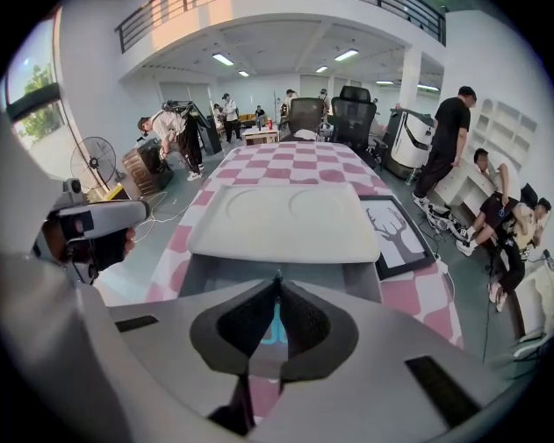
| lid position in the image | x=277, y=223 |
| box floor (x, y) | x=218, y=277 |
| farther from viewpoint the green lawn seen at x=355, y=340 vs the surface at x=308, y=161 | not found |
